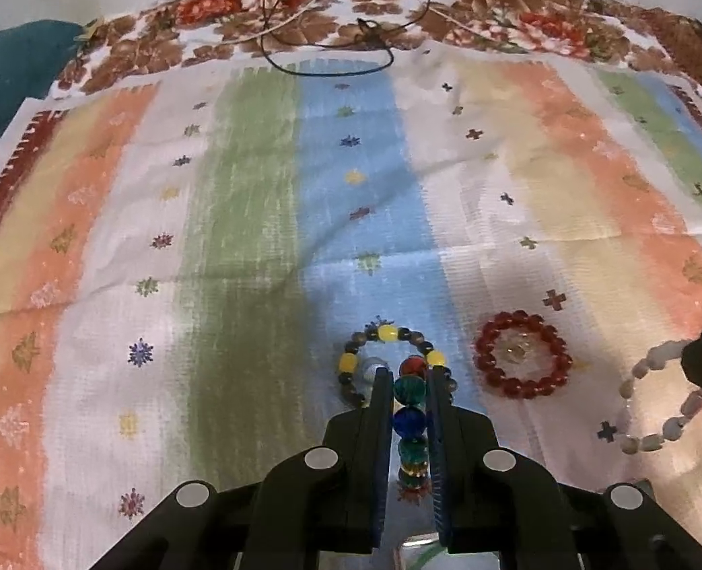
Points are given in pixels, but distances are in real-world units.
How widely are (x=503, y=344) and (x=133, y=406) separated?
27.4 cm

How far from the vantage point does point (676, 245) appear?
0.34 meters

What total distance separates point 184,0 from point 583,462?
0.98 meters

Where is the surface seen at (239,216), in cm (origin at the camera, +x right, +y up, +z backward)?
(-10.4, 6.2, -37.0)

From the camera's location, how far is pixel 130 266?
338 mm

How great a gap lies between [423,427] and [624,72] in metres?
0.82

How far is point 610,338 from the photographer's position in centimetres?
28.0

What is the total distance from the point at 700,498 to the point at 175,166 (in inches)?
22.83

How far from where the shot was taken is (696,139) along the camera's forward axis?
1.580 ft

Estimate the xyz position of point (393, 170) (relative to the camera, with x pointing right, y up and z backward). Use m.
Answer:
(0.041, 0.115, -0.402)

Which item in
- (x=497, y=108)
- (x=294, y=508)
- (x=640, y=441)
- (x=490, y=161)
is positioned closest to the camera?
(x=294, y=508)

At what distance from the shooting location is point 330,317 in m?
0.31

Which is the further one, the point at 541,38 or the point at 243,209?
the point at 541,38

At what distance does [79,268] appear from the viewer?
13.30 inches

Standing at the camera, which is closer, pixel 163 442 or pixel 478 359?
pixel 163 442

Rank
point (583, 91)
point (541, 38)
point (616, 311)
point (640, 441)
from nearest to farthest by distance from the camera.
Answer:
1. point (640, 441)
2. point (616, 311)
3. point (583, 91)
4. point (541, 38)

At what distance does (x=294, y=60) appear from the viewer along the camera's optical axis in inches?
22.08

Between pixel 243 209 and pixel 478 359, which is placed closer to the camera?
pixel 478 359

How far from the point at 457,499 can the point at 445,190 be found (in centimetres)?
34.1

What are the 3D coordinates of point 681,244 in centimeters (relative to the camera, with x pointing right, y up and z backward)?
(35.3, 4.4, -34.0)

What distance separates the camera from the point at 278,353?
290mm

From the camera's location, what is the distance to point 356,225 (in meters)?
0.36

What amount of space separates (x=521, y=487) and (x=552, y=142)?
1.573 feet
